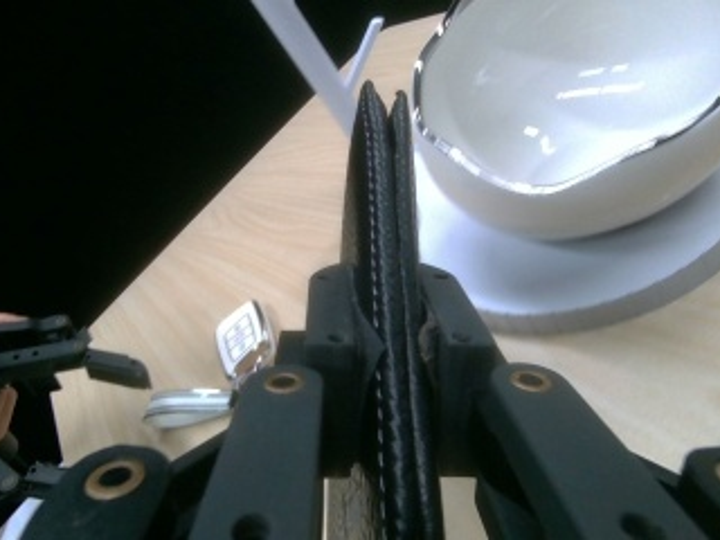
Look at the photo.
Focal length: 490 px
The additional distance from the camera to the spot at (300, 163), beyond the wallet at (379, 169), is thirty-nine centimetres.
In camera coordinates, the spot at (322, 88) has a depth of thirty-four centimetres.
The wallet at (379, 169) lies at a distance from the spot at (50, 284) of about sixty-nine centimetres.
